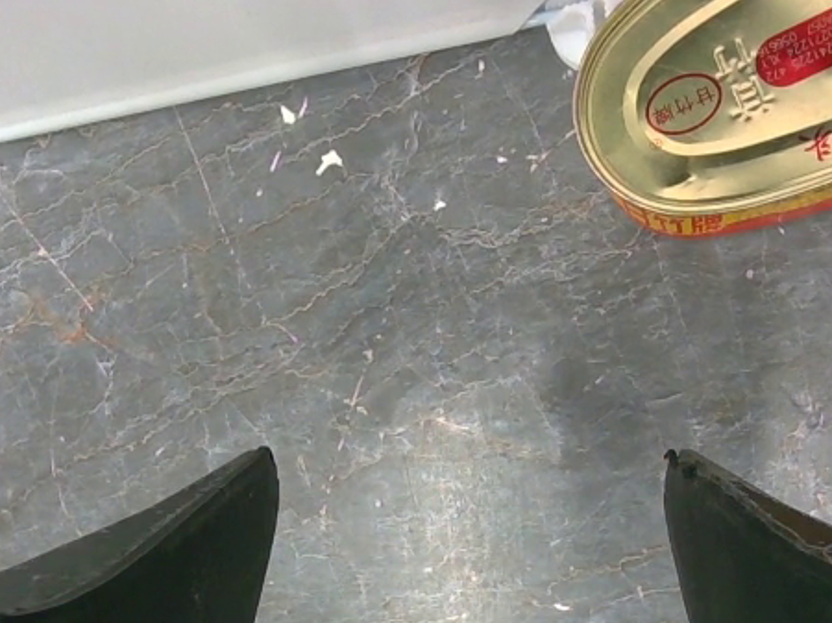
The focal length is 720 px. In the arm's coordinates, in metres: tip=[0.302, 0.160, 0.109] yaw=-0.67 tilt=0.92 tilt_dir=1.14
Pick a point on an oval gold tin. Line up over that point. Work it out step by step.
Oval gold tin: at (762, 85)
Going straight down, the gripper lands at: (559, 442)
Error right in the picture ~ 0.062 m
Error up in the picture ~ 0.095 m
Picture right, in the arm's axes = (cos(yaw), sin(yaw)) = (cos(-0.67), sin(-0.67)) = (0.784, -0.621)
Picture up, in the arm's axes = (-sin(yaw), cos(yaw)) = (0.621, 0.784)
Move = error right * picture right + error up * picture up = 0.062 * (0.784, -0.621) + 0.095 * (0.621, 0.784) = (0.108, 0.036) m
Target = tip + move = (0.302, 0.160) + (0.108, 0.036) = (0.410, 0.196) m
Length of the move = sqrt(0.108**2 + 0.036**2) = 0.114 m
Lined up before the move (within 0.02 m)? 0.114 >= 0.02, so no
